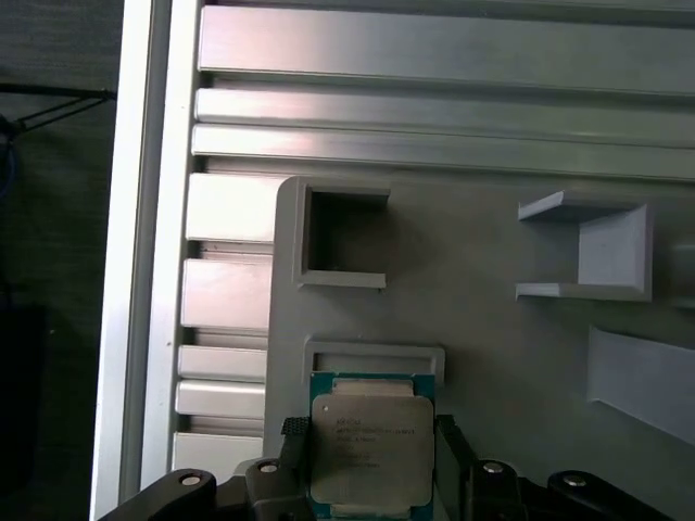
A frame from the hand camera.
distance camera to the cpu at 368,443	14.8 centimeters
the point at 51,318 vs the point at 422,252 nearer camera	the point at 422,252
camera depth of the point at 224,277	19.8 centimeters
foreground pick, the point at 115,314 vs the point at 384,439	the point at 384,439
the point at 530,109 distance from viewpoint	19.9 centimeters
